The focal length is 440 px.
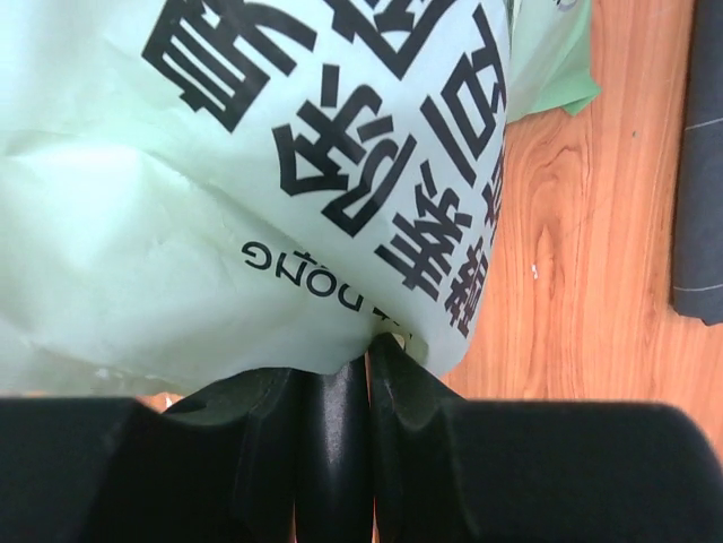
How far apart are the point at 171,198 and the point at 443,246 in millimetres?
54

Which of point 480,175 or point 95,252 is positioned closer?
point 95,252

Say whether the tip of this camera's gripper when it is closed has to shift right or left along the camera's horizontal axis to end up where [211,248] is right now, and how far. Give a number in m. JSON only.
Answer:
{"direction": "left", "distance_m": 0.019}

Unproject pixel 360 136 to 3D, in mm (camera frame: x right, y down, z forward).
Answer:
(0, -23, 75)

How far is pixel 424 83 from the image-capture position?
77mm

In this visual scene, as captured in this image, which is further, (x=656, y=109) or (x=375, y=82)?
(x=656, y=109)

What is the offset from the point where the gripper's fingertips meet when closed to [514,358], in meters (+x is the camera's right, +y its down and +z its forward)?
(0.104, 0.036, 0.125)

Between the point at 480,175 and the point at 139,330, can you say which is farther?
the point at 480,175

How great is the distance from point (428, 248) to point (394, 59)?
0.04m

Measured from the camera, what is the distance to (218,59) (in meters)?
0.07

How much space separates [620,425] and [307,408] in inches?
3.15

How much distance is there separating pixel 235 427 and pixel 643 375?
0.34 metres

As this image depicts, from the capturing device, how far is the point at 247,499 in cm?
6.1

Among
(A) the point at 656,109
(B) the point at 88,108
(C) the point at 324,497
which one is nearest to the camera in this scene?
(B) the point at 88,108

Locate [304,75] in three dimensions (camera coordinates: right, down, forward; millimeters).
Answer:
(-8, -30, 68)

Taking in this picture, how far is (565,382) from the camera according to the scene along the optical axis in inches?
11.42

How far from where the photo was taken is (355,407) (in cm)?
10.5

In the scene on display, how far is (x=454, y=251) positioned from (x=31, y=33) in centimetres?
8.3

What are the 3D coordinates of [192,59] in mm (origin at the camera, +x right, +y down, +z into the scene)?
(-25, -31, 65)

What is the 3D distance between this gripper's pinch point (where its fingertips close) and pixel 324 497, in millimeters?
61

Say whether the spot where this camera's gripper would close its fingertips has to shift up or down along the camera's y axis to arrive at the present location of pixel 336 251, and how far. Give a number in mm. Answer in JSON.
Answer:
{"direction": "up", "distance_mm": 23}

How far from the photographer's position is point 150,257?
75 millimetres

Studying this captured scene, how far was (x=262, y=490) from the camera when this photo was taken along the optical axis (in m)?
0.06

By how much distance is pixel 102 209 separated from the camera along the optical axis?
0.07 m

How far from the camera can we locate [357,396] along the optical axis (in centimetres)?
10.6

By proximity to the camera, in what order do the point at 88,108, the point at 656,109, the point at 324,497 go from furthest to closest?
1. the point at 656,109
2. the point at 324,497
3. the point at 88,108

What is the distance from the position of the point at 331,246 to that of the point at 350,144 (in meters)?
0.02
